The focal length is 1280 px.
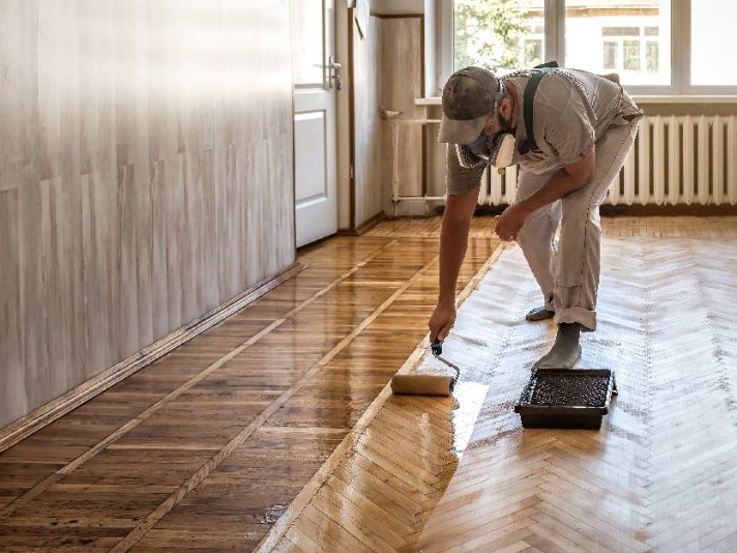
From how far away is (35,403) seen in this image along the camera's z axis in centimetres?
348

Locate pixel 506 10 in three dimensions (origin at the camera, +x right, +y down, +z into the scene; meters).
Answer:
(0.95, -1.84, 8.91)

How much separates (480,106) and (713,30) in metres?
5.89

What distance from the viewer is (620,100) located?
4095 mm

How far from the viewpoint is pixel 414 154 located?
881cm

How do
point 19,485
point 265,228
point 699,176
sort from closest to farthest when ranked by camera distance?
point 19,485
point 265,228
point 699,176

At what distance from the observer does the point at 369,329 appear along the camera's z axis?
480 cm

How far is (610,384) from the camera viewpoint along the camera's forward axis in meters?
3.58

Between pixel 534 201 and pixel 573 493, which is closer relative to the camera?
pixel 573 493

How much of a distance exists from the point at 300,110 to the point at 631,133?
318 cm

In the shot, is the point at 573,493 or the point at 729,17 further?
the point at 729,17

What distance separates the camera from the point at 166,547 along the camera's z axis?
2487 mm

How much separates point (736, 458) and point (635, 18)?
6.27 meters

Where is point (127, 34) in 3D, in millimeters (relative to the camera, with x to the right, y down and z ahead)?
(-777, -781, 4105)

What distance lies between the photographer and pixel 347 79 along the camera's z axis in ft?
25.3

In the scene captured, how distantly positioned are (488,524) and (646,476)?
0.50 m

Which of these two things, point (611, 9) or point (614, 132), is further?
point (611, 9)

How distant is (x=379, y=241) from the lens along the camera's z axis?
755 centimetres

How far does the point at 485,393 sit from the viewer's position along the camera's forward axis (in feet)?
12.3

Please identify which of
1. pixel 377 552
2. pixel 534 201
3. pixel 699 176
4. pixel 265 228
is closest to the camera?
pixel 377 552

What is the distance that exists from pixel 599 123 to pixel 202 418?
1.56 metres

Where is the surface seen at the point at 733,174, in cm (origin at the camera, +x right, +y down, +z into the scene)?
(242, -68, 864)

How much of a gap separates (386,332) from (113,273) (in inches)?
45.3
